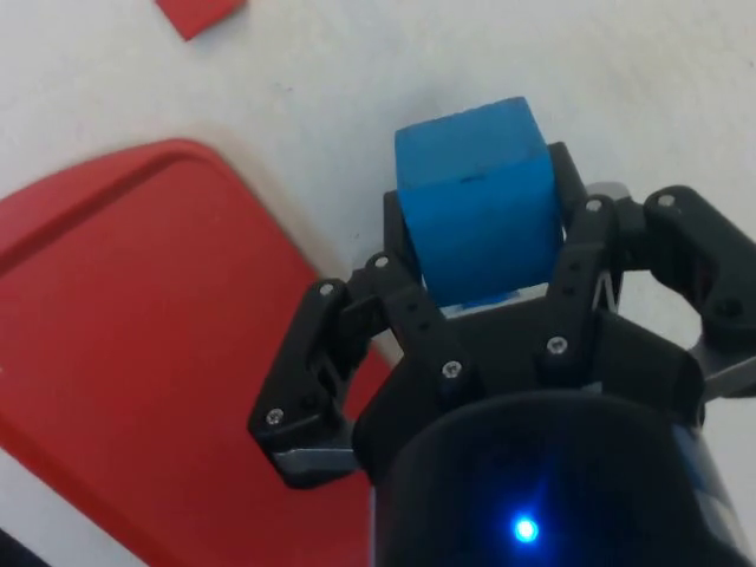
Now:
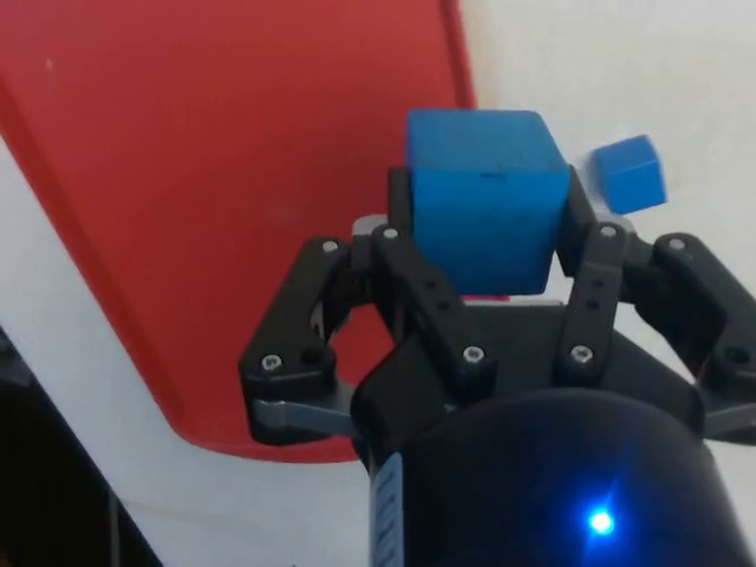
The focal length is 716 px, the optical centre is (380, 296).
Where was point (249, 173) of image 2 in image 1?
[179, 396]
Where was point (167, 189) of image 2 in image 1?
[121, 427]
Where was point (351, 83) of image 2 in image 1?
[225, 306]
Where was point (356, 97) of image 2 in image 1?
[235, 315]
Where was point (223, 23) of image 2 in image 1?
[106, 295]
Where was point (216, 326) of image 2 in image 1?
[210, 521]
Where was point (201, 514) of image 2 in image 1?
out of view
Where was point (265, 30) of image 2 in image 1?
[139, 290]
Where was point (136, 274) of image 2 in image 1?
[127, 498]
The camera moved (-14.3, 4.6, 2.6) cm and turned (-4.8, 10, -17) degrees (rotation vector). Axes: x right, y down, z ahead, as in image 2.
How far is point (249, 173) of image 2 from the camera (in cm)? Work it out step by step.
Same point in image 1: (179, 396)
Lens distortion: small
Without the rotation = (179, 396) rotated by (4.8, -10, 17) degrees = (25, 255)
Disparity in x = 25 - 249 = -224 px
Pixels from centre = 25 - 380 = -355 px
Depth = (focal length × move right - pixels from centre × move ahead) / disparity = (716 × (-14.3) - (-355) × 2.6) / (-224) = (-10238.8 - (-923)) / (-224) = -9315.8 / (-224) = 41.6 cm
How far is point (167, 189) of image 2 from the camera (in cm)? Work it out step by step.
Same point in image 1: (121, 427)
Lens distortion: small
Without the rotation = (121, 427) rotated by (4.8, -10, 17) degrees = (-48, 268)
Disparity in x = -48 - 167 = -215 px
Pixels from centre = -48 - 380 = -428 px
Depth = (focal length × move right - pixels from centre × move ahead) / disparity = (716 × (-14.3) - (-428) × 2.6) / (-215) = (-10238.8 - (-1112.8)) / (-215) = -9126 / (-215) = 42.4 cm
